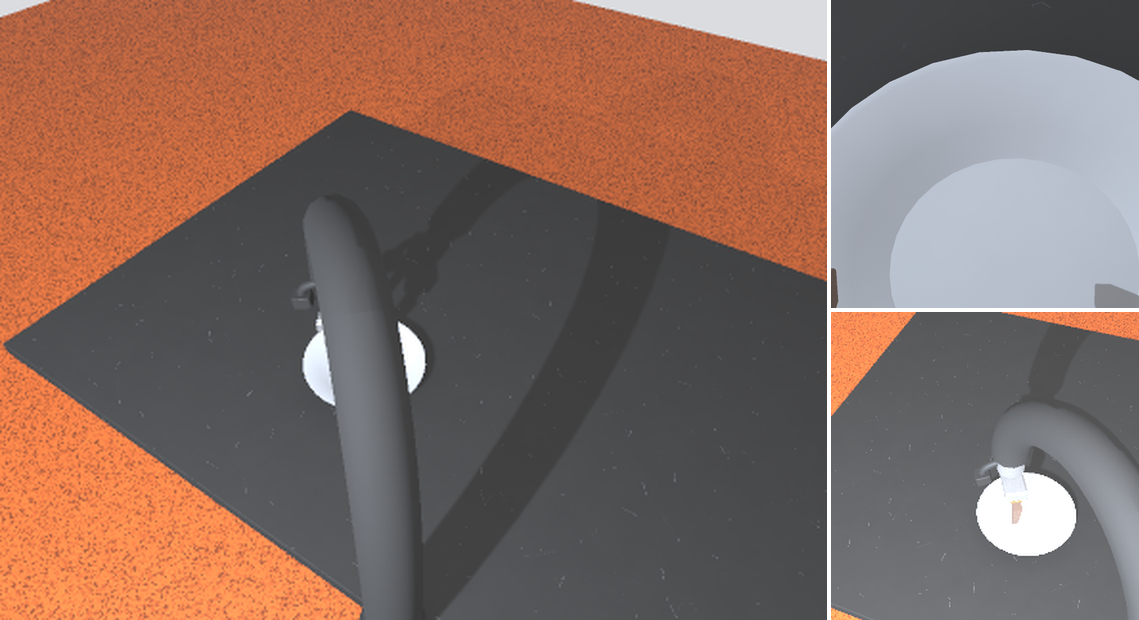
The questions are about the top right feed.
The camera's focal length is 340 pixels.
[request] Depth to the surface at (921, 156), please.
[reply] 6 in
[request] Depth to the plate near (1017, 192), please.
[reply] 6 in
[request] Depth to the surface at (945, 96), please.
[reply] 6 in
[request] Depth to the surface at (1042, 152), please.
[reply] 6 in
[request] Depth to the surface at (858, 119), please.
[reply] 6 in
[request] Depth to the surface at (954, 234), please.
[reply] 7 in
